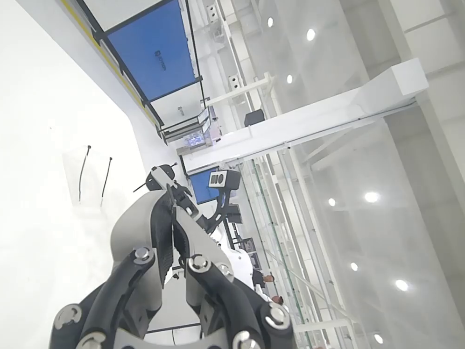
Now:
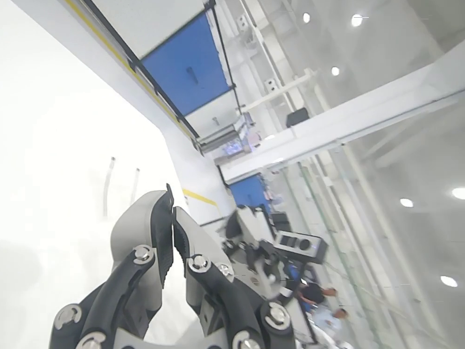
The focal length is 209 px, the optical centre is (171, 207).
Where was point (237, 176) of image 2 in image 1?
[197, 168]
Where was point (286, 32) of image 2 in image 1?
[251, 32]
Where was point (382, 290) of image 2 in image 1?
[308, 274]
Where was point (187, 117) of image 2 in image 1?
[153, 102]
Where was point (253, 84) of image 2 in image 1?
[218, 79]
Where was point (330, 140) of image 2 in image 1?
[280, 142]
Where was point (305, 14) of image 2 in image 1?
[270, 18]
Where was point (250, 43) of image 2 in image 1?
[219, 36]
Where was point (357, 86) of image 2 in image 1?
[306, 96]
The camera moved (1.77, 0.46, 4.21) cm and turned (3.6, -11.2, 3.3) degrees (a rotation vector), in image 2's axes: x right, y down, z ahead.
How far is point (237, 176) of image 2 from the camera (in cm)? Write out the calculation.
Match in image 1: (197, 168)
Lens distortion: small
Corrected for the turn = (197, 168) rotated by (-3.6, 11.2, -3.3) degrees = (238, 177)
Disparity in x = 238 − 237 = 1 px, too small to triangulate
Depth ≈ 435.8 cm
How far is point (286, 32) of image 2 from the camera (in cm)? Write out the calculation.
Match in image 1: (251, 32)
Lens distortion: small
Corrected for the turn = (251, 32) rotated by (-3.6, 11.2, -3.3) degrees = (286, 33)
Disparity in y = 33 − 32 = 1 px, too small to triangulate
Depth ≈ 464.6 cm
